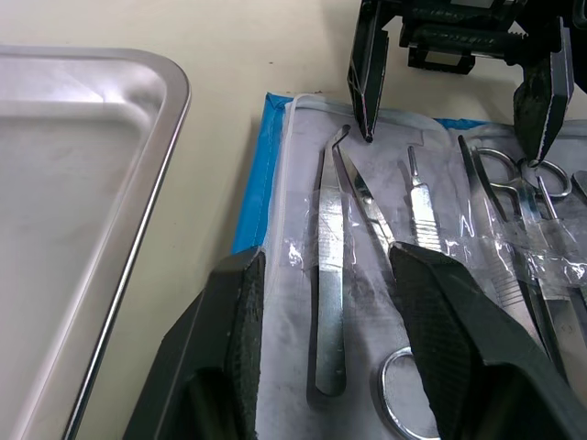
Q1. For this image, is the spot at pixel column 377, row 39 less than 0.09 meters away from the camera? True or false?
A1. False

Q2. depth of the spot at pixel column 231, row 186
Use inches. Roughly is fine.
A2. Maybe 6 inches.

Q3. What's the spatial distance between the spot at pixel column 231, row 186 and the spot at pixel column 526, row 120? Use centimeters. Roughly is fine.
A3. My estimate is 14 centimeters.

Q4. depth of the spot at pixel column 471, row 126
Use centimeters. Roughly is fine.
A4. 18 centimeters, roughly.

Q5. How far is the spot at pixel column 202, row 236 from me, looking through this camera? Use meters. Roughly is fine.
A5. The spot at pixel column 202, row 236 sits about 0.14 meters away.

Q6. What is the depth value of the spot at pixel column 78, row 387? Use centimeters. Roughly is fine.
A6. Roughly 9 centimeters.

